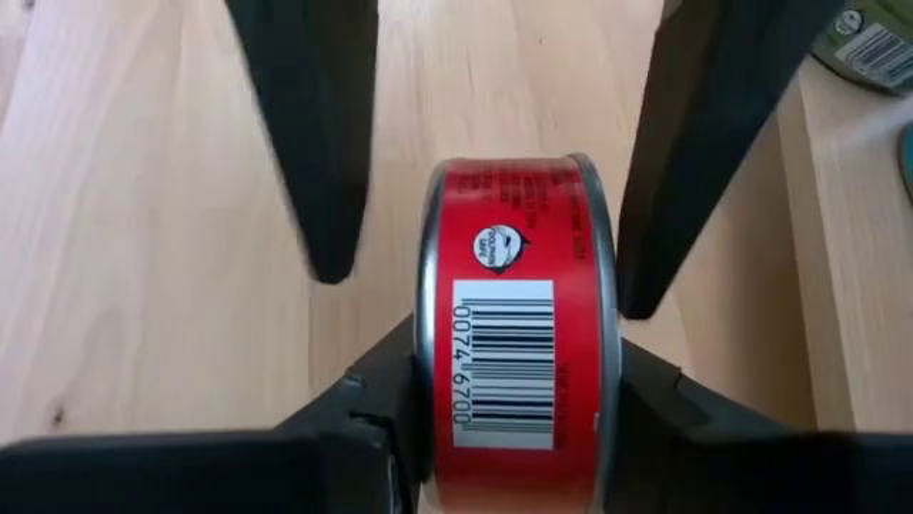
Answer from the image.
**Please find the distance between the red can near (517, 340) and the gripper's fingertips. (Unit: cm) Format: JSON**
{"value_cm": 3.6}

